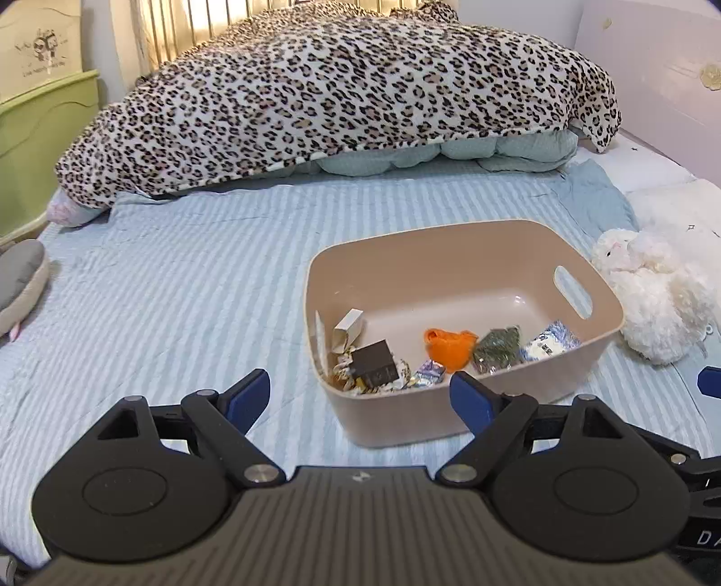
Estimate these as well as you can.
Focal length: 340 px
Can you tell me whether the spot at <547, 157> or the bin near <405, 418> is closer to the camera?
=> bin near <405, 418>
What is the Euclidean distance between the spot at <547, 157> and the bin near <405, 418>? [cm] Number only.
=> 78.3
Of the spot at <424, 29> and the spot at <271, 324>, which is a longer way from the camera?
=> spot at <424, 29>
What depth would a depth sensor at the camera report for the spot at <274, 519>? [cm] Number only.
=> 4.7
